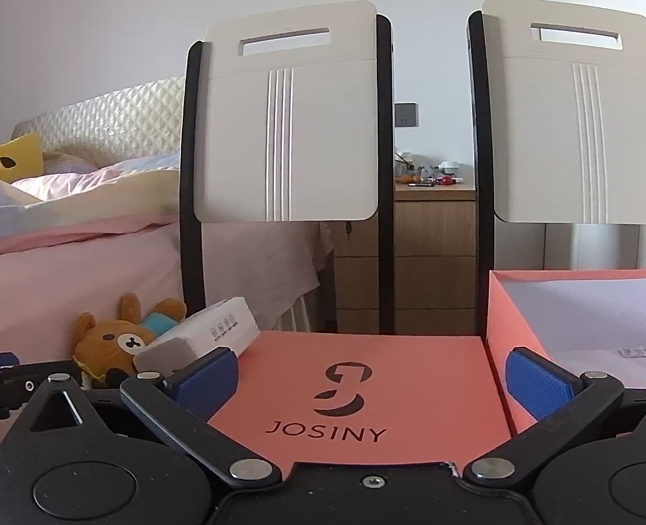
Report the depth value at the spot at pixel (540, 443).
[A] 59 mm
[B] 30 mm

[A]

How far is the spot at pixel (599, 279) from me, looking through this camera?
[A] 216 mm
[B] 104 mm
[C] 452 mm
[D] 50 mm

[C]

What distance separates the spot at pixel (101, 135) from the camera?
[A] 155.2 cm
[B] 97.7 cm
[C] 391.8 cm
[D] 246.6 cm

[A]

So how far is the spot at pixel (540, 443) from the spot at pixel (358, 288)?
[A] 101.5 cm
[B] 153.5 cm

[A]

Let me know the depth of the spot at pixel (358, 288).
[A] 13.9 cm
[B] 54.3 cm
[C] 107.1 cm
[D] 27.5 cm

[C]

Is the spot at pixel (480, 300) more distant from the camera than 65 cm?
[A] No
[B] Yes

[A]

